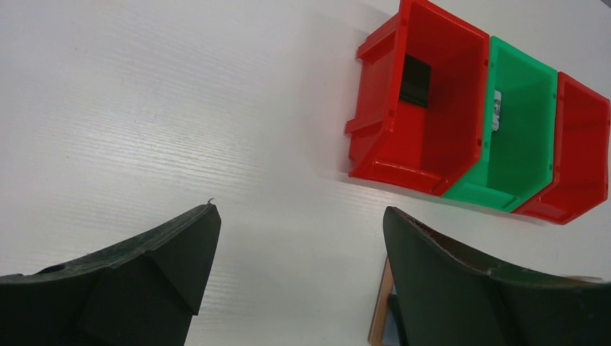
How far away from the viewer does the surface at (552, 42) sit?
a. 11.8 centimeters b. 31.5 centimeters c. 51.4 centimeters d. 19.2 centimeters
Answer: c
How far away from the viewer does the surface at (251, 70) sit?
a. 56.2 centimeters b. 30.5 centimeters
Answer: b
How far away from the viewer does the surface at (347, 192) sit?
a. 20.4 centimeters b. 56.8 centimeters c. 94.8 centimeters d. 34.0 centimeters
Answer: d
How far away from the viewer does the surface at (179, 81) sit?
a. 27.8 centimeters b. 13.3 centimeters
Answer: a
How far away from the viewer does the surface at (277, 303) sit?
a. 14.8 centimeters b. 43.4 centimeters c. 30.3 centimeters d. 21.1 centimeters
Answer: c
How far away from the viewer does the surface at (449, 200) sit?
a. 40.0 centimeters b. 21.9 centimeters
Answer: a
